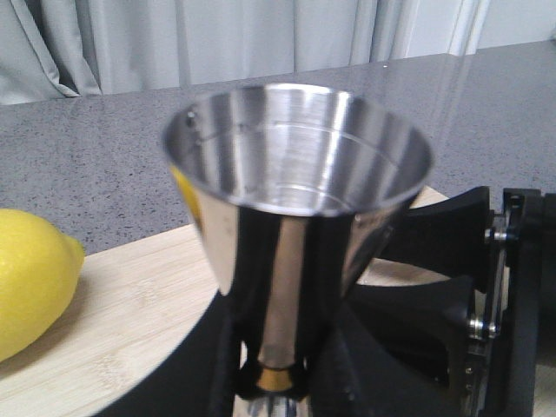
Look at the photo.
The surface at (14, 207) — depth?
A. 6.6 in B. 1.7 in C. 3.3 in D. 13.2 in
D.
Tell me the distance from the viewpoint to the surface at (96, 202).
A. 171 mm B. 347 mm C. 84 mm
B.
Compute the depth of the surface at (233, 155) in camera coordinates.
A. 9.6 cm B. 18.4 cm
A.
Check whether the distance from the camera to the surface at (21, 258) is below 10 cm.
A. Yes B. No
B.
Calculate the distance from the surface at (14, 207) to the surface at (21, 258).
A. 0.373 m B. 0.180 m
B.
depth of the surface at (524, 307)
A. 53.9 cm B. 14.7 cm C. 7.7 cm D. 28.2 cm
B.
